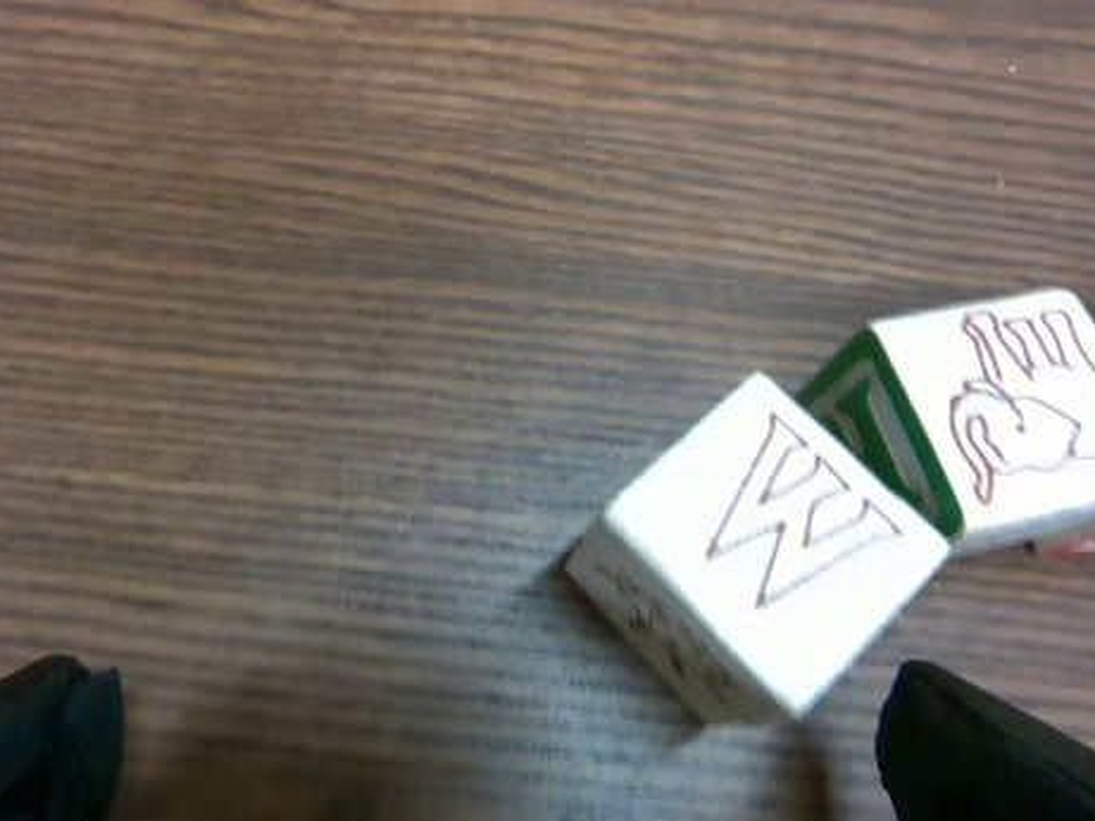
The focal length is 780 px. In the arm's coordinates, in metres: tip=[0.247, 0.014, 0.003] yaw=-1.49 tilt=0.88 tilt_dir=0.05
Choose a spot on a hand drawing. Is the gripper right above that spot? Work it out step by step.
Hand drawing: at (1031, 412)
Spot straight below the gripper: (463, 713)
Offset right in the image ≈ 0.071 m
Offset up in the image ≈ 0.034 m
Image right, in the arm's axes = (cos(yaw), sin(yaw)) = (cos(-1.49), sin(-1.49)) = (0.081, -0.997)
Image up, in the arm's axes = (-sin(yaw), cos(yaw)) = (0.997, 0.081)
Move = offset right * image right + offset up * image up = 0.071 * (0.081, -0.997) + 0.034 * (0.997, 0.081) = (0.040, -0.068) m
Target = tip + move = (0.247, 0.014) + (0.040, -0.068) = (0.287, -0.054) m
Distance to move = sqrt(0.040^2 + (-0.068)^2) = 0.079 m
Lined up (within 0.02 m)? 0.079 >= 0.02, so no
